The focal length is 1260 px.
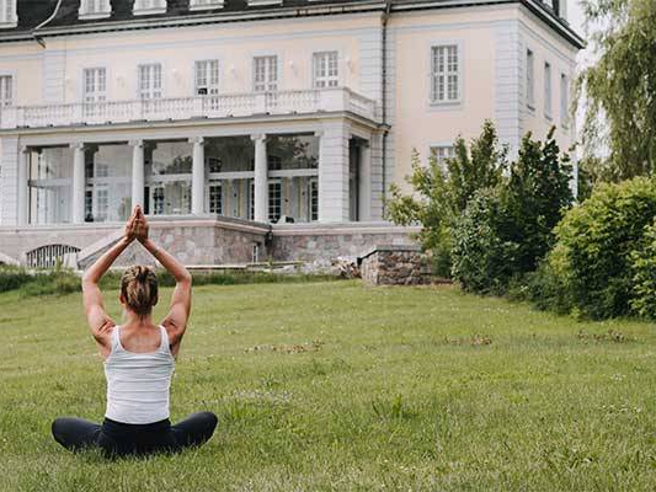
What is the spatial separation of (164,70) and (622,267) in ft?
105

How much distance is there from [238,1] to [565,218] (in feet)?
96.8

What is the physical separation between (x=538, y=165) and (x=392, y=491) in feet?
58.4

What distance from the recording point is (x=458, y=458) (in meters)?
7.16

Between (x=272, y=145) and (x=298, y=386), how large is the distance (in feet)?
116

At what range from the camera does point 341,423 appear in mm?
8568

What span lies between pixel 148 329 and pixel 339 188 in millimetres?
35457

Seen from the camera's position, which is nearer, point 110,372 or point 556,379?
point 110,372

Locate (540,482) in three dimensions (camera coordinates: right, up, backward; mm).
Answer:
(1071, -1192, -6367)

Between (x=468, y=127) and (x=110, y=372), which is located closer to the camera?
(x=110, y=372)

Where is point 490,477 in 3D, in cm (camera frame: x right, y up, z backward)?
(84, -119, -651)

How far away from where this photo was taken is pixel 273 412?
361 inches

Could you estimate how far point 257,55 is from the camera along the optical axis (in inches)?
1830

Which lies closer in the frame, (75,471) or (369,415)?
(75,471)

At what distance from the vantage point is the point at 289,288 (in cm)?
2744

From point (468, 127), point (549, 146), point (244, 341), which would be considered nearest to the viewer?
point (244, 341)

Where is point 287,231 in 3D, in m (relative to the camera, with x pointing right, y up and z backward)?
(-1.31, 0.46, -40.64)

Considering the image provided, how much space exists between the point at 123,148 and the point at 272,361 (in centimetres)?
3627

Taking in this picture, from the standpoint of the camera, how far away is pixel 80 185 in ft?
152

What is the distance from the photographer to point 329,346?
15498 mm

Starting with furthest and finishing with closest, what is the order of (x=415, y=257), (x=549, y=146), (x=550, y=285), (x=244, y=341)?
(x=415, y=257) > (x=549, y=146) > (x=550, y=285) > (x=244, y=341)

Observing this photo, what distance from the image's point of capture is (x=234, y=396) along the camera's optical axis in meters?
10.1

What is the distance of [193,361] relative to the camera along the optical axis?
544 inches
